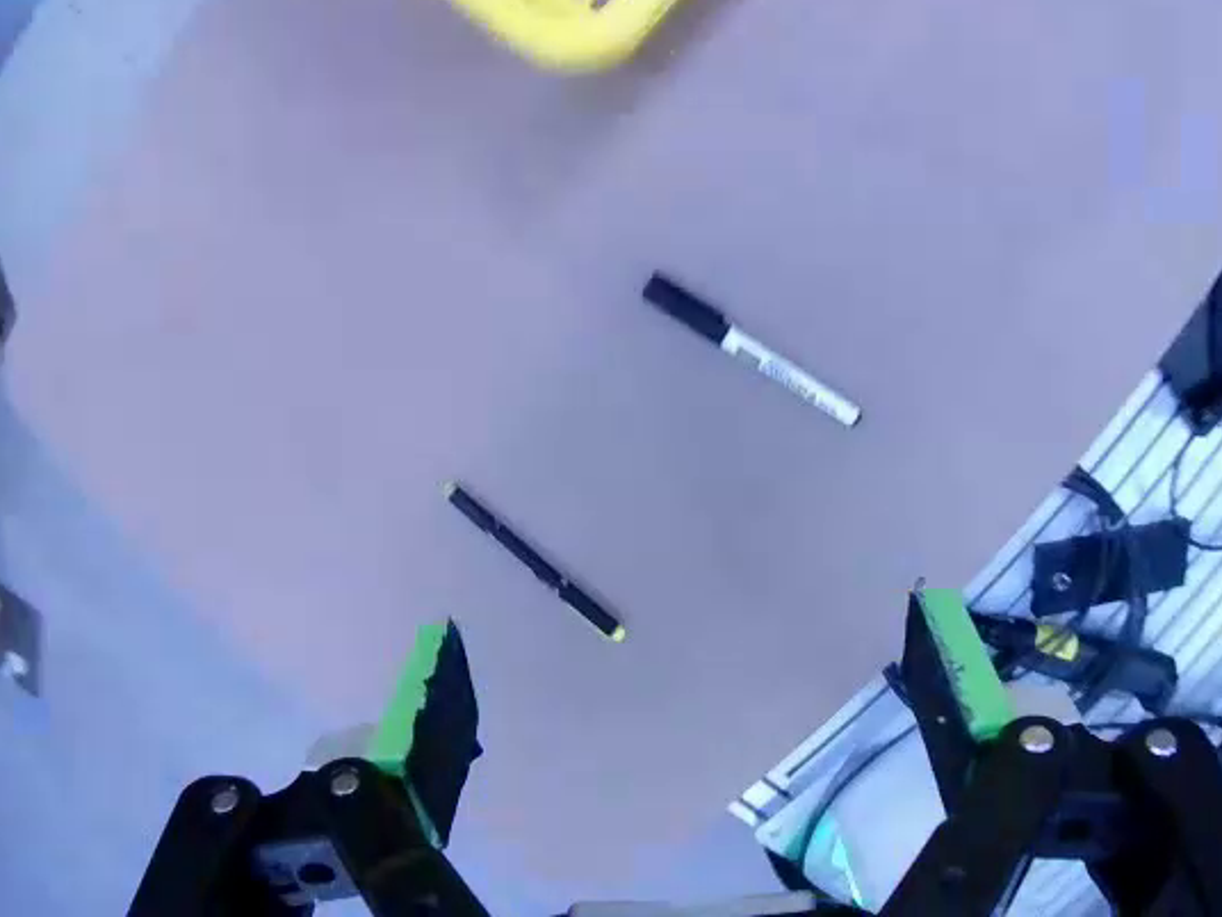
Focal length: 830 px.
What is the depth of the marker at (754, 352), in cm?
45.3
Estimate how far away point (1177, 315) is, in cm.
42.2
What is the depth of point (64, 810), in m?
1.626
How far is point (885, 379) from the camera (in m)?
0.442
